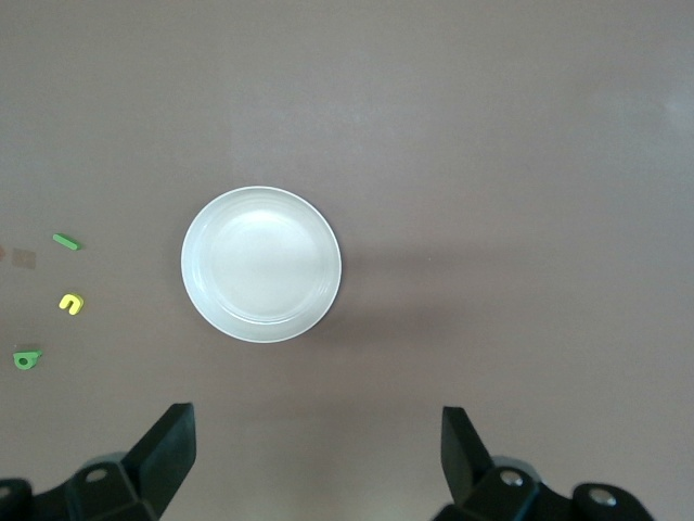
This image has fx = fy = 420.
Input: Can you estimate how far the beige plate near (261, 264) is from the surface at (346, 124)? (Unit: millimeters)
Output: Around 205 millimeters, point to point.
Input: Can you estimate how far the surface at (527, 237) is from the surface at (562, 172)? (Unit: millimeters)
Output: Around 91 millimeters, point to point.
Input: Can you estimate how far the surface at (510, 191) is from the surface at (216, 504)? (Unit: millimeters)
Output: Around 599 millimeters, point to point.
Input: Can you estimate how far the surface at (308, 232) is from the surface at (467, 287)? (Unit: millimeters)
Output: Around 220 millimeters, point to point.
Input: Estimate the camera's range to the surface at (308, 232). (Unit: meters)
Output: Maybe 0.531 meters.
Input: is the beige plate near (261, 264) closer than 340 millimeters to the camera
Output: no
